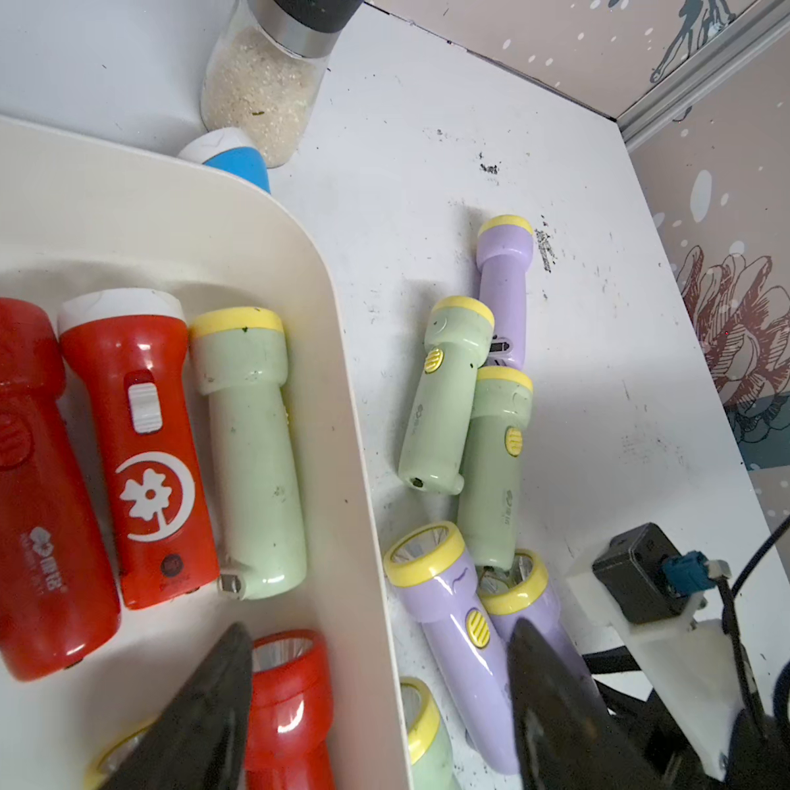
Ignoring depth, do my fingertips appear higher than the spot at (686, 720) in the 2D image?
Yes.
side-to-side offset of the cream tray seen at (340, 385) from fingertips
It's 1.6 cm to the left.
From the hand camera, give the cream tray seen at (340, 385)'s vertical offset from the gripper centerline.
Nudge it 0.4 cm up.
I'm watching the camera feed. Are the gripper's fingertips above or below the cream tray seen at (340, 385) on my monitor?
The gripper's fingertips appear below the cream tray seen at (340, 385) in the photo.
